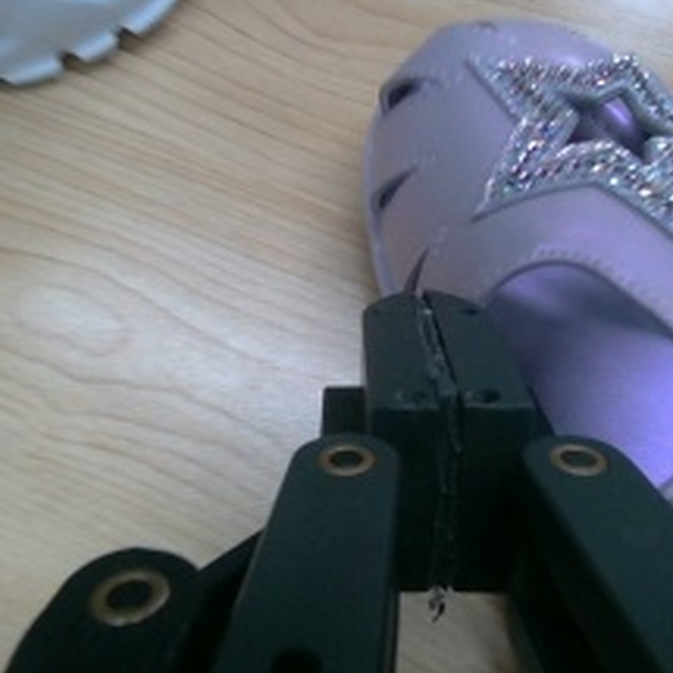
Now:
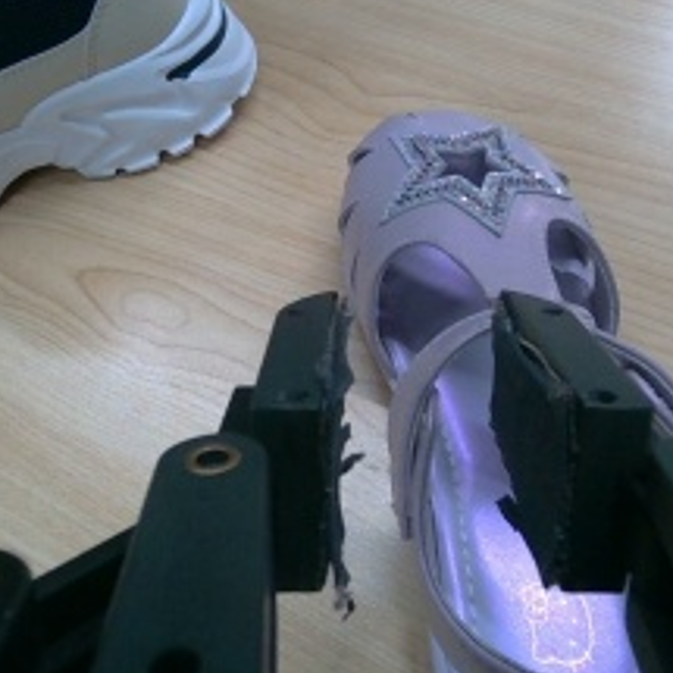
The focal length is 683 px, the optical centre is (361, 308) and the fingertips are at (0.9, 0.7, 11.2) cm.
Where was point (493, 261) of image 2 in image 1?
out of view
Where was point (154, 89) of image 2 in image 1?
out of view
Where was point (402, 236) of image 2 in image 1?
[523, 243]
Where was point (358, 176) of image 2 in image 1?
[407, 123]
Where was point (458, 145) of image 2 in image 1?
[586, 84]
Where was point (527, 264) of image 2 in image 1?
out of view
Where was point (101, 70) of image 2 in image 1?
out of view
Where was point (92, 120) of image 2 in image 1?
out of view
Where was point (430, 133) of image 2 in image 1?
[537, 59]
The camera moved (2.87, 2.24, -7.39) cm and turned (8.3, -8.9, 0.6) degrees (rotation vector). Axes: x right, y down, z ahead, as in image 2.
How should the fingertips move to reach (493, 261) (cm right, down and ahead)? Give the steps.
In image 1: out of view, so can't triangulate
Estimated depth ≈ 15.2 cm
Right of the camera = (x − centre x) × depth ÷ focal length = (493 − 361) × 15.2 ÷ 683 = 2.9 cm
Down from the camera = (y − centre y) × depth ÷ focal length = (261 − 308) × 15.2 ÷ 683 = -1.0 cm
From the fingertips = (right, down, depth) − fingertips = (2.9, -1.0, 15.2) − (0.9, 0.7, 11.2) = (2.0, -1.7, 4.0) cm
Would closing now pinch that exact spot? no
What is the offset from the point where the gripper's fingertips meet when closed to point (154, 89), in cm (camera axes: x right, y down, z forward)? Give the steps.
In image 1: out of view, so can't triangulate
Estimated depth ≈ 23.4 cm
Right of the camera = (x − centre x) × depth ÷ focal length = (154 − 361) × 23.4 ÷ 683 = -7.1 cm
Down from the camera = (y − centre y) × depth ÷ focal length = (89 − 308) × 23.4 ÷ 683 = -7.5 cm
From the fingertips = (right, down, depth) − fingertips = (-7.1, -7.5, 23.4) − (0.9, 0.7, 11.2) = (-8.0, -8.2, 12.2) cm
Would closing now pinch that exact spot? no
